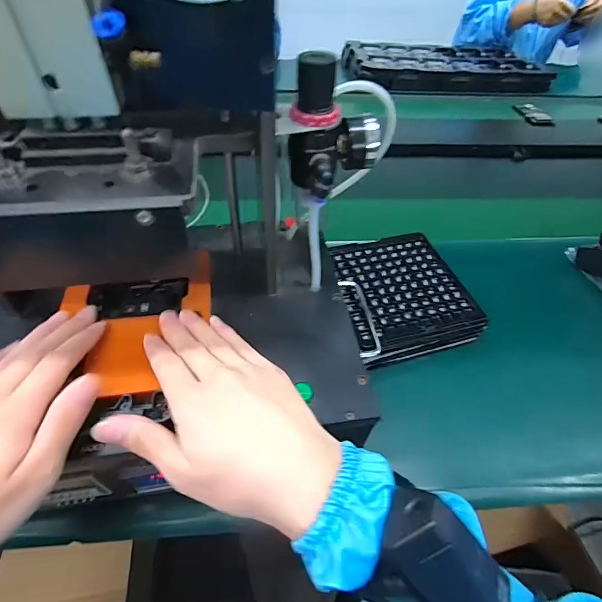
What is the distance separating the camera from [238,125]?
0.253m

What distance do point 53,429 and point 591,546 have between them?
1.345 meters

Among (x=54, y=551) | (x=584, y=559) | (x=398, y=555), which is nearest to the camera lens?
(x=398, y=555)

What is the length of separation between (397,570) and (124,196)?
0.225 metres

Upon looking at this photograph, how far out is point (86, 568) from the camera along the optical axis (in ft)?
1.818

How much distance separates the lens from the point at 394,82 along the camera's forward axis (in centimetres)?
106.8

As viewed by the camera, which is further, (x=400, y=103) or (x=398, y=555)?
(x=400, y=103)

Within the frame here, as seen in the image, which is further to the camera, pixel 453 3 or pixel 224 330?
pixel 453 3

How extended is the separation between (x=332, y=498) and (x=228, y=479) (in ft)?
0.185

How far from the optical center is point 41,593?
1.664 ft

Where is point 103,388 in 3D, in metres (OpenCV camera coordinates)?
(-0.131, 0.058, 0.248)

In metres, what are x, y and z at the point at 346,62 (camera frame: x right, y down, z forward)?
(0.147, -0.764, 1.191)

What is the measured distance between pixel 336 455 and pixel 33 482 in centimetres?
17.2

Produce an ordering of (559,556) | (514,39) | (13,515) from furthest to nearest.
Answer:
(514,39)
(559,556)
(13,515)

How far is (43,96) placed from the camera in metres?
0.183

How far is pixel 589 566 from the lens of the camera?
2.196ft

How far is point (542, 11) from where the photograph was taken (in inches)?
47.45

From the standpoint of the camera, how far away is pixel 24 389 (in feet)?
0.754

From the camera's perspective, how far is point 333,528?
0.184m

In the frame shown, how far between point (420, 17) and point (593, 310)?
8.326 ft

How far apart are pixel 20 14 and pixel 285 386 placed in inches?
8.66

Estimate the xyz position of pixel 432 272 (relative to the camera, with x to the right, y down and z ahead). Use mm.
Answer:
(168, -36, 475)
